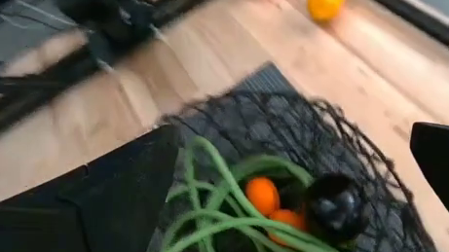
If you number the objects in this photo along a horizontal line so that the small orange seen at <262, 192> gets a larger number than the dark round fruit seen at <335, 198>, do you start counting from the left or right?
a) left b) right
b) right
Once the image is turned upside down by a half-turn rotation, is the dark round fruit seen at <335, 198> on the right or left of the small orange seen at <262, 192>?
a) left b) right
a) left
